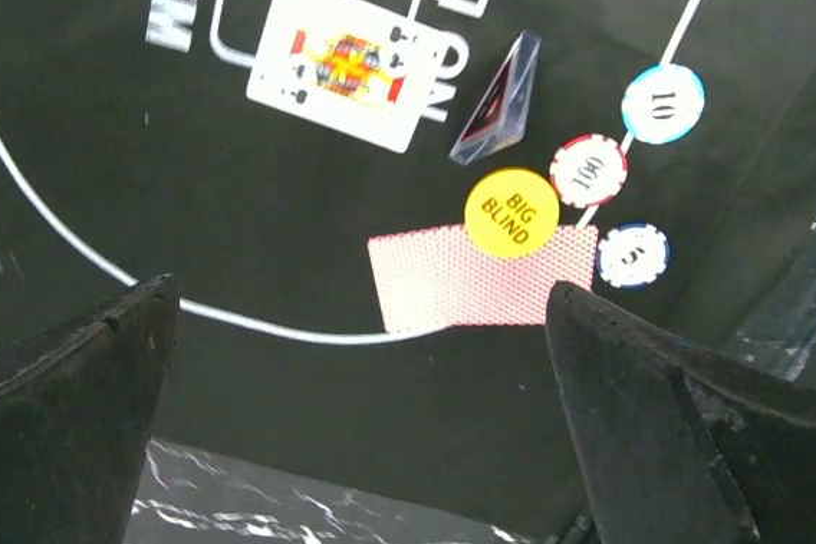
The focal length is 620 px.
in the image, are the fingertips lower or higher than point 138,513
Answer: In the image, the fingertips appear higher than point 138,513.
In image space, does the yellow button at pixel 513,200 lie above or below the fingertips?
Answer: In the photo, the yellow button at pixel 513,200 is above the fingertips.
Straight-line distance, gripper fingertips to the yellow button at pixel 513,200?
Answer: I estimate 20.0cm.
